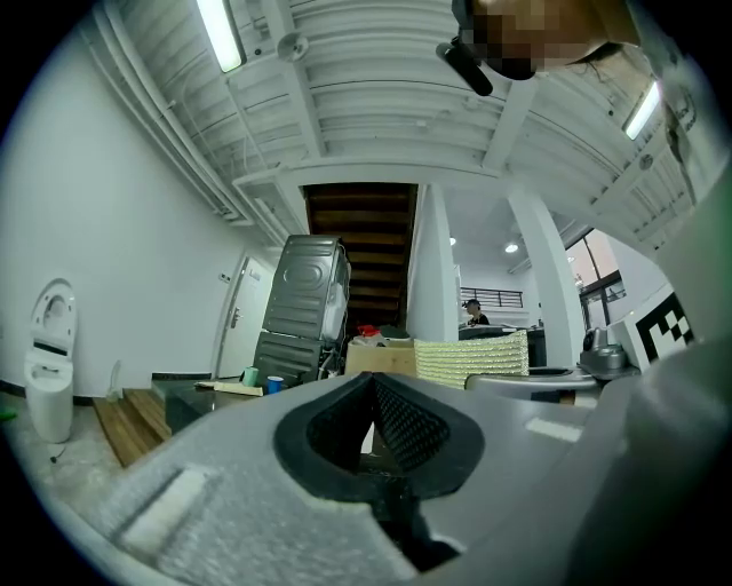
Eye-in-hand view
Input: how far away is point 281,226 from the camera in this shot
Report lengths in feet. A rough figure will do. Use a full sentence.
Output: In camera coordinates, point 281,226 has a depth of 7 feet.
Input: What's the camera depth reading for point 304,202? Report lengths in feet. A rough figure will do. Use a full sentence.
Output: Point 304,202 lies at roughly 6 feet from the camera.
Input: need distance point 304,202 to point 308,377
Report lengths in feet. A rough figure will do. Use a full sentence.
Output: The distance separating point 304,202 and point 308,377 is roughly 6 feet.
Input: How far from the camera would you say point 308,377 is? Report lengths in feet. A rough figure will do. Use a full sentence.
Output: Point 308,377 sits 3 feet from the camera.
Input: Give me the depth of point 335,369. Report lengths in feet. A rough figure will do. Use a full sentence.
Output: Point 335,369 has a depth from the camera of 4 feet.
